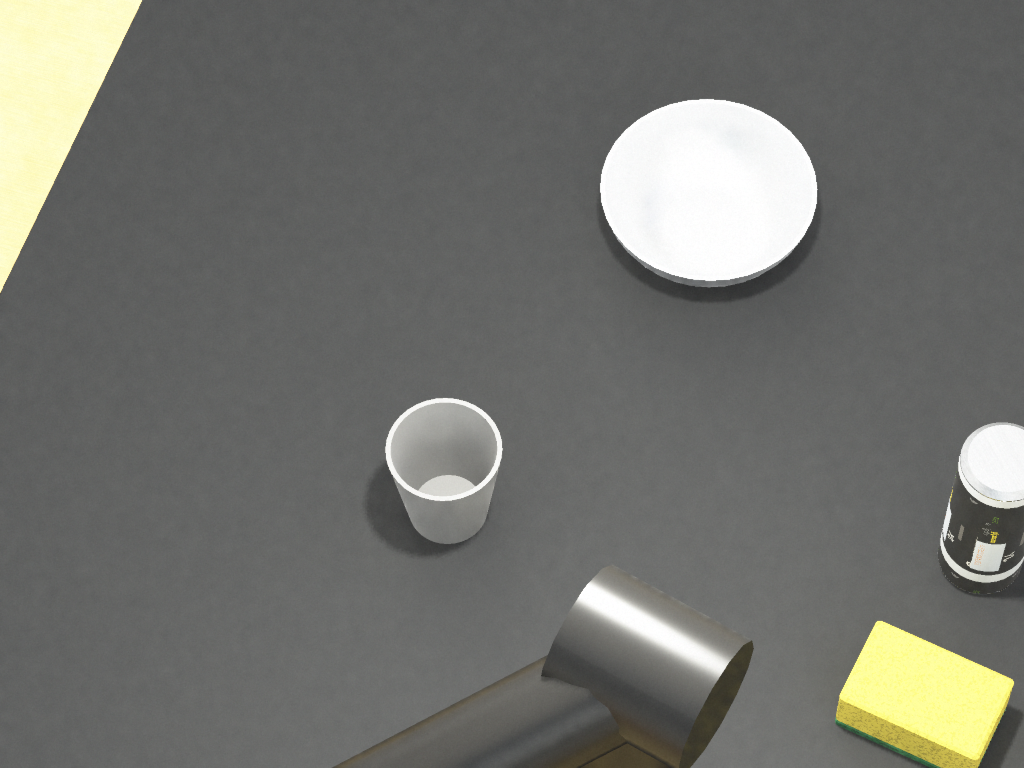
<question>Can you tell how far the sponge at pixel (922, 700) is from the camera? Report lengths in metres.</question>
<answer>1.83 m</answer>
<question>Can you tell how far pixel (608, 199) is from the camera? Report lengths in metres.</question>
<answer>2.01 m</answer>
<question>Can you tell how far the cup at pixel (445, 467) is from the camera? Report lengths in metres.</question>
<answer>1.94 m</answer>
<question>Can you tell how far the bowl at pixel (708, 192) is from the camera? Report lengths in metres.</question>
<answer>2.05 m</answer>
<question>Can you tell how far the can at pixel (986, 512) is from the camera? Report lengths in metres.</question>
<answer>1.81 m</answer>
